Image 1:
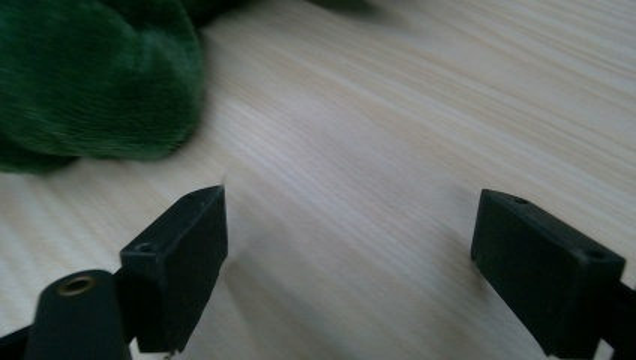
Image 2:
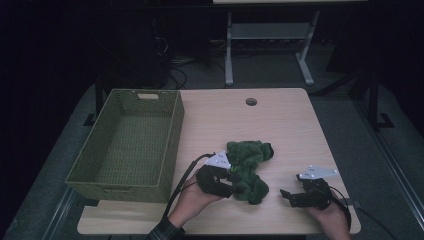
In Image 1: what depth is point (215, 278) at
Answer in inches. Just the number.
3.3

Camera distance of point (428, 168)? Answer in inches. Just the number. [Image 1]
4.8

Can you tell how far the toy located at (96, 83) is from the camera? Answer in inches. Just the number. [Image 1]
3.9

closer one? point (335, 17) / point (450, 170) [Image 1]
point (450, 170)

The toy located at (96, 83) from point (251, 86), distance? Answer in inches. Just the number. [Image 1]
2.3

